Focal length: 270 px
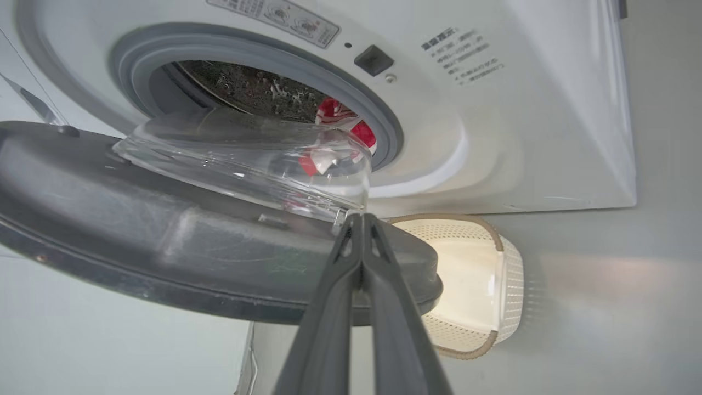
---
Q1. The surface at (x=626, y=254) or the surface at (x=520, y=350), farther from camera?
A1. The surface at (x=520, y=350).

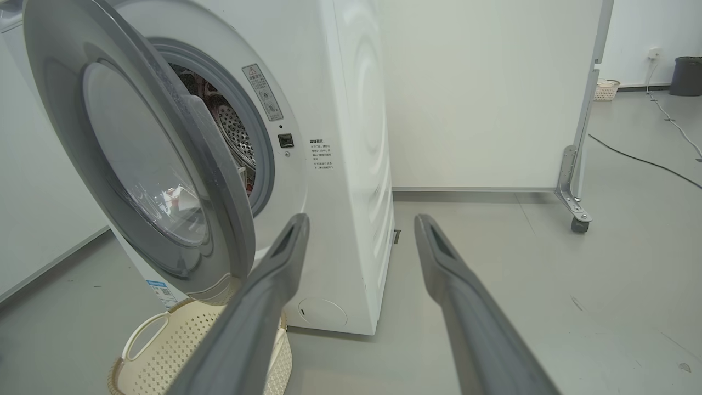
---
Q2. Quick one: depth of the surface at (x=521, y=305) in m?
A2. 0.610 m.

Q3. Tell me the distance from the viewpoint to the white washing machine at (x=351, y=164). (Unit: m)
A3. 0.392 m.

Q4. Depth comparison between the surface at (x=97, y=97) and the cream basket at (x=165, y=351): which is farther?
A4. The cream basket at (x=165, y=351).

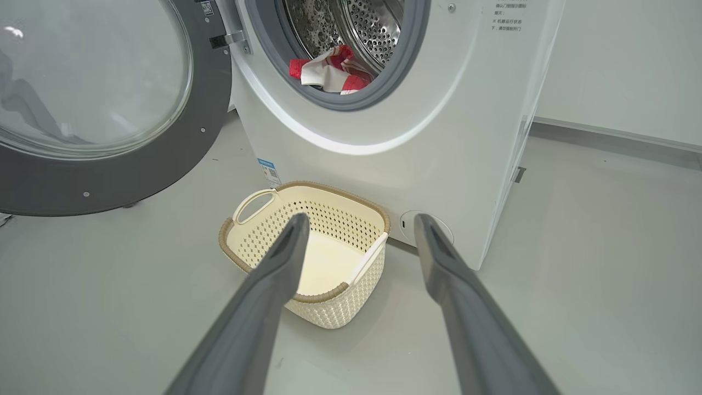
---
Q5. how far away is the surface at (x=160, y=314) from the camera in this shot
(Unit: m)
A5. 0.522 m.

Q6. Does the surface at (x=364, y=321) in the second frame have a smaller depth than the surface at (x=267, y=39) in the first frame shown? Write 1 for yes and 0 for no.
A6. 0

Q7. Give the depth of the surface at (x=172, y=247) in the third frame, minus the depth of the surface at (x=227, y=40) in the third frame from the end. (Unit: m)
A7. 0.494 m.

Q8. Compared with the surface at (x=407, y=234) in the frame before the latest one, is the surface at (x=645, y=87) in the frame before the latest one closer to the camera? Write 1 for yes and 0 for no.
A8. 0

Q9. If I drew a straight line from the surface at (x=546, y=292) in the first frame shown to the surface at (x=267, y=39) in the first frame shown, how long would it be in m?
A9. 0.514 m.

